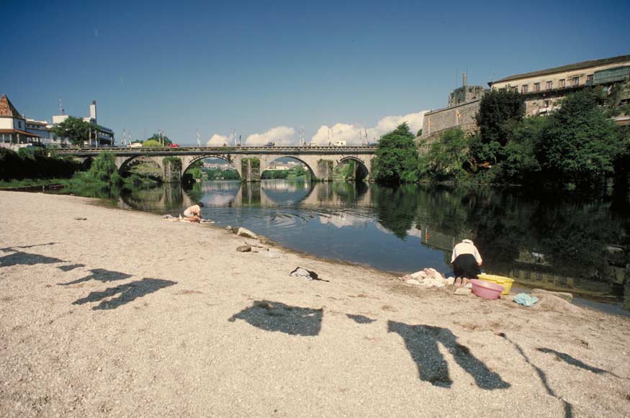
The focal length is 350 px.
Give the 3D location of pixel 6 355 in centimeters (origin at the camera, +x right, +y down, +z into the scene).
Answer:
(-394, 188, 446)

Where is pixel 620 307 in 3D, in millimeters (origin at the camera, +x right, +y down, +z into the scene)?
(8068, 2607, 9227)

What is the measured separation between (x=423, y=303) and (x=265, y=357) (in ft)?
15.2

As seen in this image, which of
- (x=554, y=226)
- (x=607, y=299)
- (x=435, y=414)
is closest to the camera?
(x=435, y=414)

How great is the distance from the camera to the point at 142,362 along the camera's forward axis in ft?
15.3

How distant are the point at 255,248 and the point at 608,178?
50.1 m

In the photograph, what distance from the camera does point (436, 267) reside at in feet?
43.8

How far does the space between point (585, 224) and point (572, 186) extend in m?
26.5

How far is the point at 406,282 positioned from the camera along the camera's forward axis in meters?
10.6

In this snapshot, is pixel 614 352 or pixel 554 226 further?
pixel 554 226

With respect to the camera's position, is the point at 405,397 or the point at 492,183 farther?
the point at 492,183

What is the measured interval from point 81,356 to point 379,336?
4.37 m

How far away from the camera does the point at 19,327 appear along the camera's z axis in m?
5.19

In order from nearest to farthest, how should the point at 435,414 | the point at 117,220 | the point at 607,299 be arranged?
the point at 435,414 → the point at 607,299 → the point at 117,220

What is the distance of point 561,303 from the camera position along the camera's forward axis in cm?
828

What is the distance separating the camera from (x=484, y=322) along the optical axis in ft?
23.1

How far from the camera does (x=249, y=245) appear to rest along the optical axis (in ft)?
43.3

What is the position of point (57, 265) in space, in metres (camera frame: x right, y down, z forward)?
(-6.20, 1.37, 8.40)

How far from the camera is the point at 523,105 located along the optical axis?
59.5 meters

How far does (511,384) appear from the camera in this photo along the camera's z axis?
15.3 feet

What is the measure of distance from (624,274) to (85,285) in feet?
53.4

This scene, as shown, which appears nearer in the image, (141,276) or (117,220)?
(141,276)

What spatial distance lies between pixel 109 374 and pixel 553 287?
1198 centimetres
